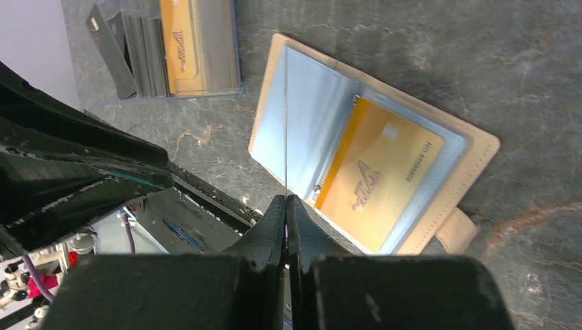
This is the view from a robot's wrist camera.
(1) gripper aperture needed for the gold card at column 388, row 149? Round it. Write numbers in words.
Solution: Five centimetres.
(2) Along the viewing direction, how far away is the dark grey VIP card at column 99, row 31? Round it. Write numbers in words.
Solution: Thirty-one centimetres.
